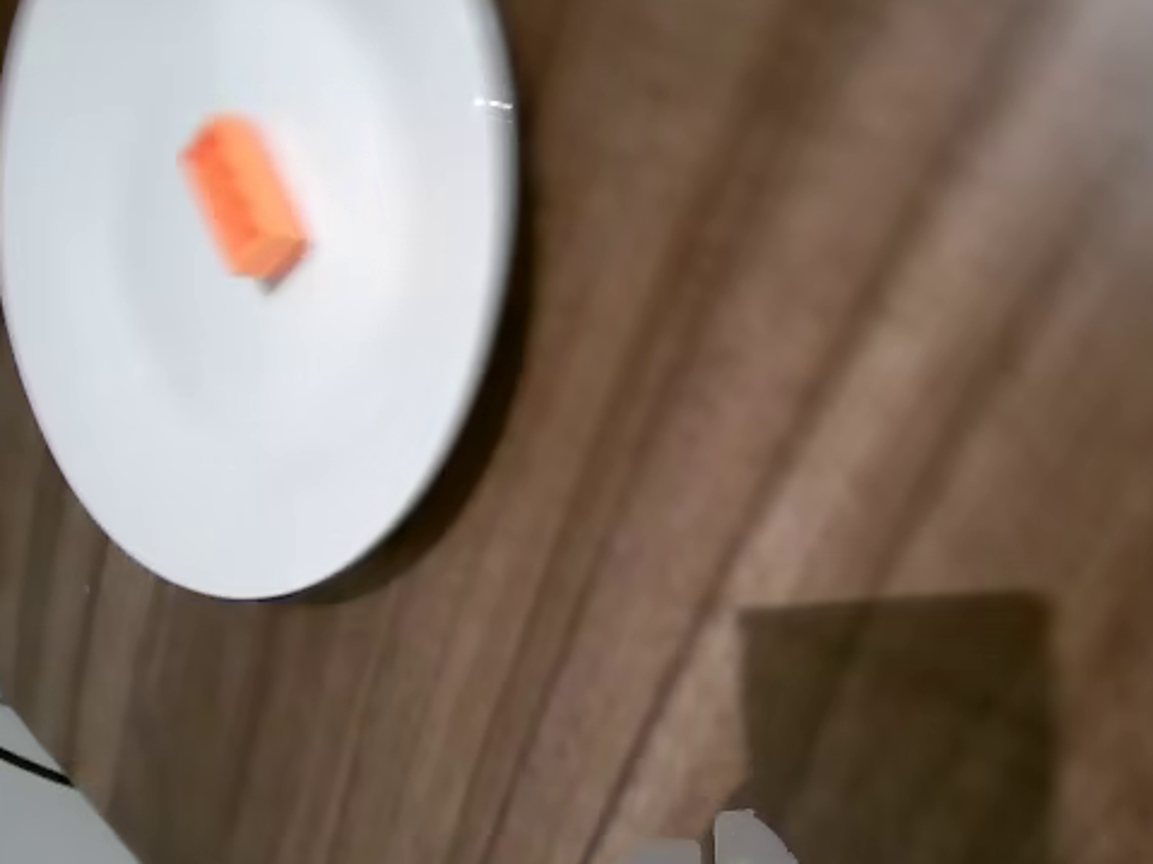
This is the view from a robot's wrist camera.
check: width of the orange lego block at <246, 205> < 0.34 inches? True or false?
false

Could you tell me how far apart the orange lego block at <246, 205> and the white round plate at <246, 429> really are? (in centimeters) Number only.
5.6

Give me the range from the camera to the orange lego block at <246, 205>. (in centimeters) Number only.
19.7

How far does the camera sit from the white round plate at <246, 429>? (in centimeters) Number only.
22.3

